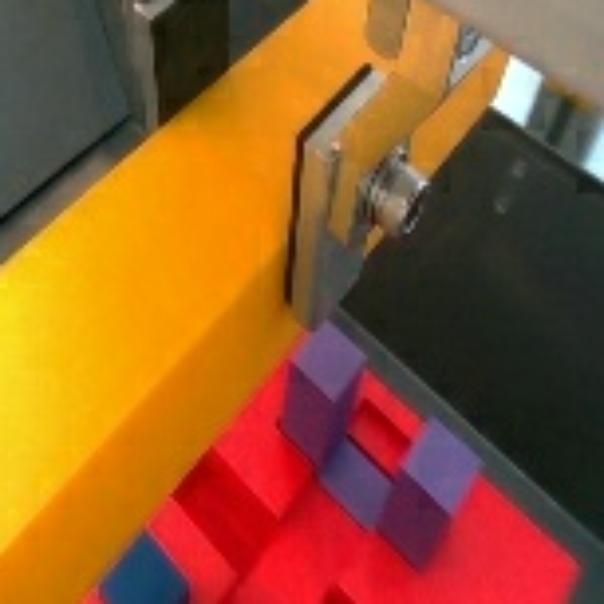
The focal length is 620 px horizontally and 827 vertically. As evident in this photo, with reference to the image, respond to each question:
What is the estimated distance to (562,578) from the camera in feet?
1.147

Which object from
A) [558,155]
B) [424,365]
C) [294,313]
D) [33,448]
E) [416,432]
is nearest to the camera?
[33,448]

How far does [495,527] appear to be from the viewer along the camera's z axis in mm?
360

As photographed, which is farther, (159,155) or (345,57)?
(345,57)

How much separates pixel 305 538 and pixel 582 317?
185mm

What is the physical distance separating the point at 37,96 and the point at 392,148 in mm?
485

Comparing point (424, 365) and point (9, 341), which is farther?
point (424, 365)

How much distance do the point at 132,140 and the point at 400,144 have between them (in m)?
0.490

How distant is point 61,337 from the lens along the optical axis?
0.357 feet

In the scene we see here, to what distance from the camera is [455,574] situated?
0.343 metres

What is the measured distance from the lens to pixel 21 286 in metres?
0.113

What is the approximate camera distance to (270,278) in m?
0.127

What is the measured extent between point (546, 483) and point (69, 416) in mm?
398

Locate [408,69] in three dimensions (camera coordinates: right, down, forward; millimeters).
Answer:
(19, -31, 115)

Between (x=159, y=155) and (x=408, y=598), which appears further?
(x=408, y=598)

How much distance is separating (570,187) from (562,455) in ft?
0.453

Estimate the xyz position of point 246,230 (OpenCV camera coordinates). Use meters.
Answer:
(-0.011, -0.011, 0.126)

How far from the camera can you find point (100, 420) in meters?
0.102

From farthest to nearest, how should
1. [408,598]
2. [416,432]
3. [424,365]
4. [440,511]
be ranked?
[424,365], [416,432], [408,598], [440,511]

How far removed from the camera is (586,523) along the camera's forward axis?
427 millimetres

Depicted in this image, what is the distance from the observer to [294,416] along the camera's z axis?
0.352m

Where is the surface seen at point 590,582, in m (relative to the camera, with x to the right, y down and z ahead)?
(0.182, 0.135, 0.411)

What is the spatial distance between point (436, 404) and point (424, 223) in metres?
0.105
